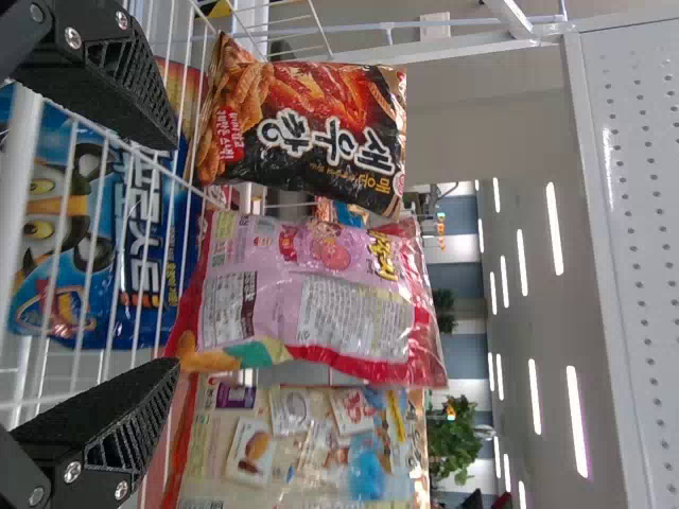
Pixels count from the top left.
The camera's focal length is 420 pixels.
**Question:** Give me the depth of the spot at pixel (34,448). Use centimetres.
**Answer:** 10.2 cm

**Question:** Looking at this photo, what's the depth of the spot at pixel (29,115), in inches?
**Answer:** 8.4 in

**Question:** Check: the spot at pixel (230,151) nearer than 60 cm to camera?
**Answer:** Yes

